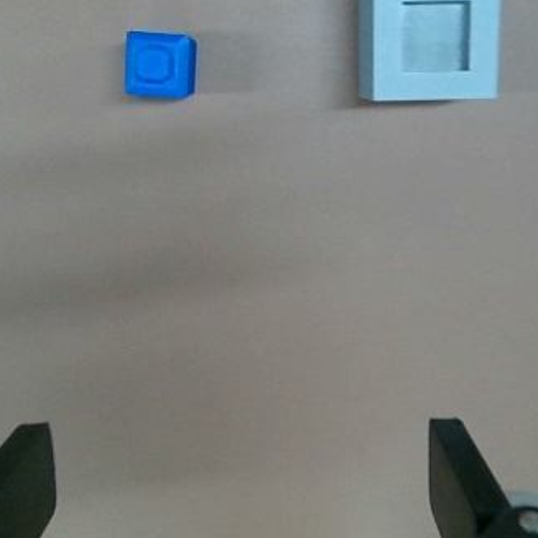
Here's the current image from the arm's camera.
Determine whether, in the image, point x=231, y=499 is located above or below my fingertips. below
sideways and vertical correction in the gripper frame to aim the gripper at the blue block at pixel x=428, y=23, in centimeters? right by 11.1; up by 14.0
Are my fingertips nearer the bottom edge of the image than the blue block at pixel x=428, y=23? yes
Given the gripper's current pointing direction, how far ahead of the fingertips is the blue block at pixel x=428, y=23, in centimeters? 32.7
